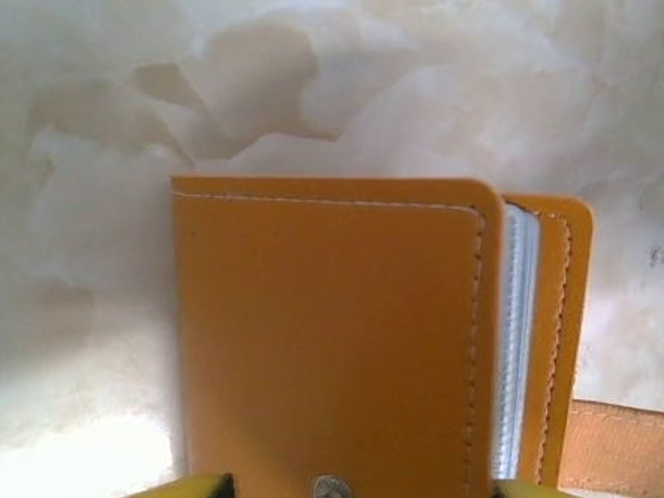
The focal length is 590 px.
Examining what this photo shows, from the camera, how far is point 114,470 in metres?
0.13

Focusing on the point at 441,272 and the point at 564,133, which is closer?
the point at 441,272

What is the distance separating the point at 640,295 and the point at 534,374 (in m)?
0.12

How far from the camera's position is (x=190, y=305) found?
118 millimetres

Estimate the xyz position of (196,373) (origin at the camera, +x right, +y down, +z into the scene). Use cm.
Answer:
(-2.7, 2.5, 11.9)

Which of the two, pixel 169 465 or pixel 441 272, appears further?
pixel 169 465

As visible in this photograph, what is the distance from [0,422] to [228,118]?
0.08 m

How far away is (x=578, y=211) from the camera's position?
0.11 metres

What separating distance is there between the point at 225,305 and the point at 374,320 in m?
0.04

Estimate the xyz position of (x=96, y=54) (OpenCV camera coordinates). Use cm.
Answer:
(-4.5, -3.7, 11.6)

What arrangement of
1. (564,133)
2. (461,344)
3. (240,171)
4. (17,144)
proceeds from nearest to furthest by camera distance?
1. (461,344)
2. (17,144)
3. (240,171)
4. (564,133)

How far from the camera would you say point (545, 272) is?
10.3cm

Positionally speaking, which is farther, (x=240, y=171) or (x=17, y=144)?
(x=240, y=171)

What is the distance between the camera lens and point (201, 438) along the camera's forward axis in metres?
0.12

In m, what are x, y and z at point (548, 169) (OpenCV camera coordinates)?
(0.064, -0.023, 0.175)

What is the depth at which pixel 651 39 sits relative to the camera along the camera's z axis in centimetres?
18.7

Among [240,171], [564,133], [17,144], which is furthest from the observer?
[564,133]

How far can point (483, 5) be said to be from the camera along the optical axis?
0.15m

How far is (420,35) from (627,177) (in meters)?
0.09

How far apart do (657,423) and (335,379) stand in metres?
0.06

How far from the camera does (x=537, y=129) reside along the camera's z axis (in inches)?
6.70

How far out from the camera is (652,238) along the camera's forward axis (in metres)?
0.20

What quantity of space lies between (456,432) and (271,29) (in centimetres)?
9.3
